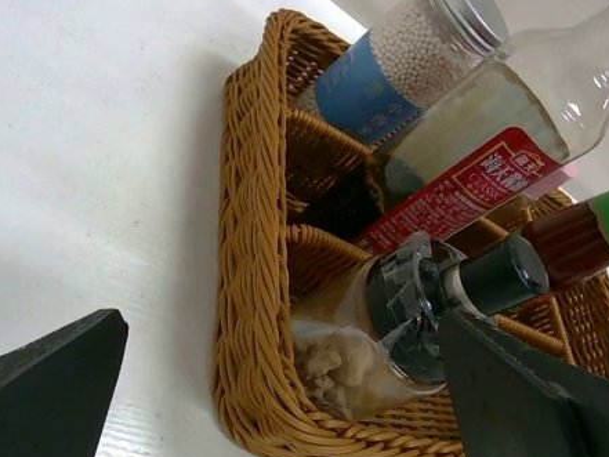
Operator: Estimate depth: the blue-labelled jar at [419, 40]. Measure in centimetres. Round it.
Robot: approximately 31 cm
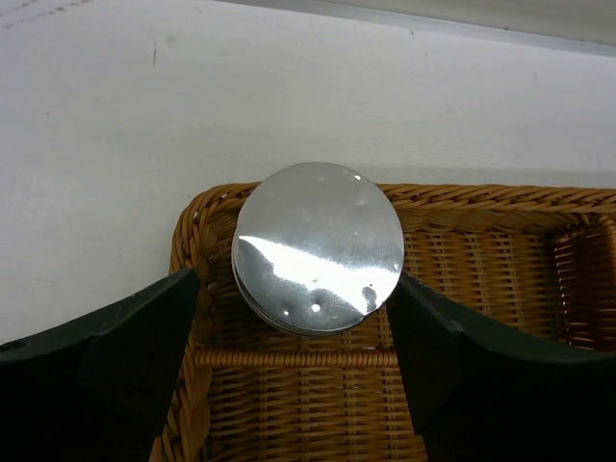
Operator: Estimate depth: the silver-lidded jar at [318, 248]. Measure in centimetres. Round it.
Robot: approximately 12 cm
